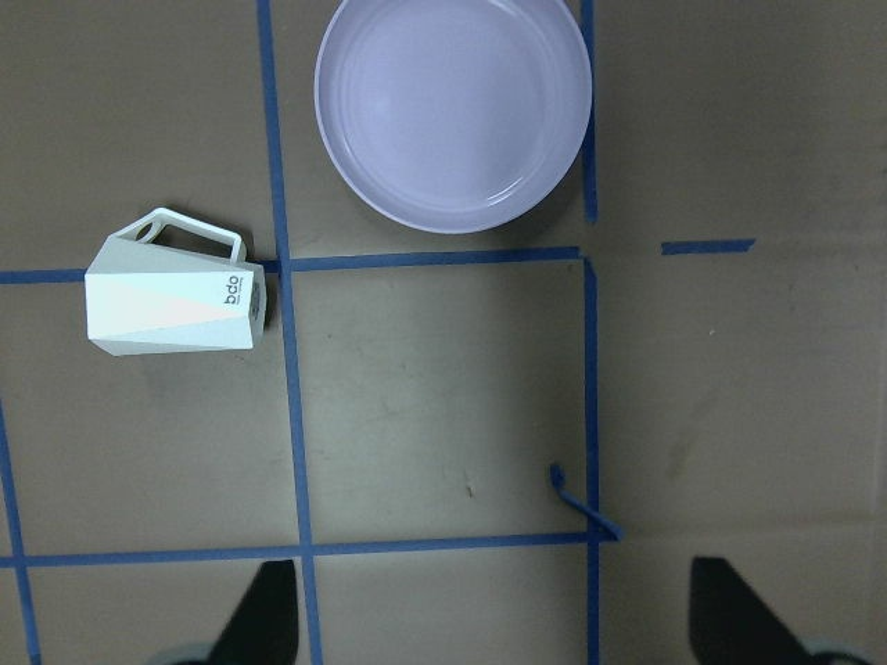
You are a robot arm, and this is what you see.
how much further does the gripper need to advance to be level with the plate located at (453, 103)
0.341 m
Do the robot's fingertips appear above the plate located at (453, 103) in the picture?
No
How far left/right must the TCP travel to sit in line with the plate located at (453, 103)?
Left by 0.008 m
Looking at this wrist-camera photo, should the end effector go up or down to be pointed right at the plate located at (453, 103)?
Up
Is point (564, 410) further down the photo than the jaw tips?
No
